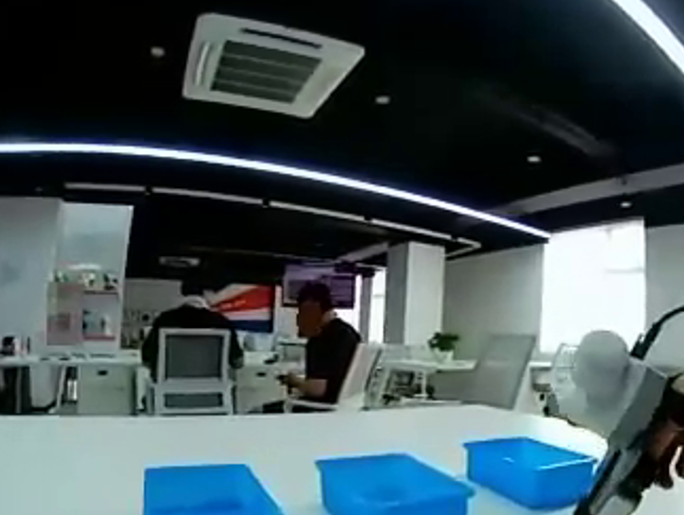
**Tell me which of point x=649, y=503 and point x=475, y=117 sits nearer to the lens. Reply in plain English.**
Point x=649, y=503.

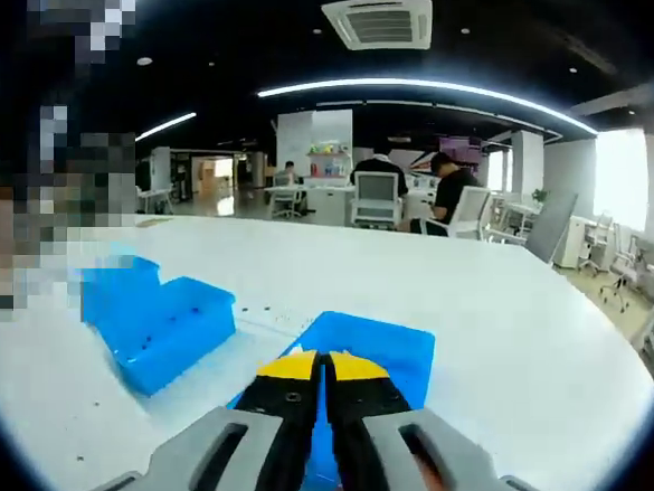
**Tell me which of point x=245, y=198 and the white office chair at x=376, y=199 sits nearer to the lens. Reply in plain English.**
The white office chair at x=376, y=199.

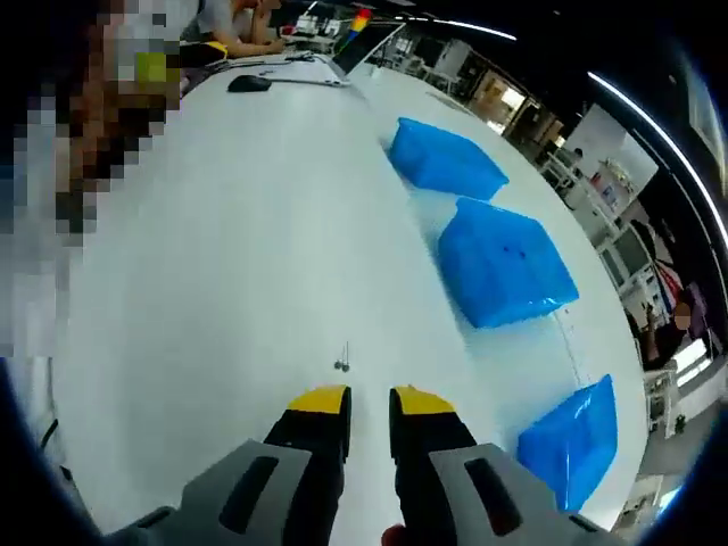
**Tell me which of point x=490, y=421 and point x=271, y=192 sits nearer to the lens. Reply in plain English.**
Point x=490, y=421.

